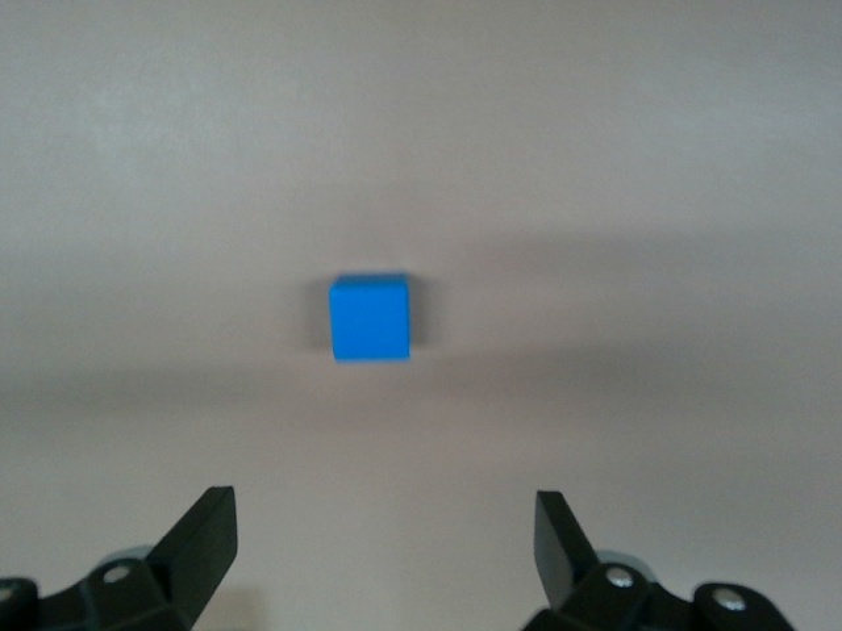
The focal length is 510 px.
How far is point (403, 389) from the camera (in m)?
0.392
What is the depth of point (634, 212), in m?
0.360
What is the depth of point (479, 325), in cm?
38.0
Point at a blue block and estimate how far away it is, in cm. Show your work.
Location: (370, 303)
Edge pixels: (331, 319), (409, 316)
Apparent size = √((409 - 331)² + (319 - 316)²) = 78 px
Actual size ≈ 4.9 cm
Depth = focal length × actual size / apparent size = 510 × 4.9 / 78 = 32.0 cm
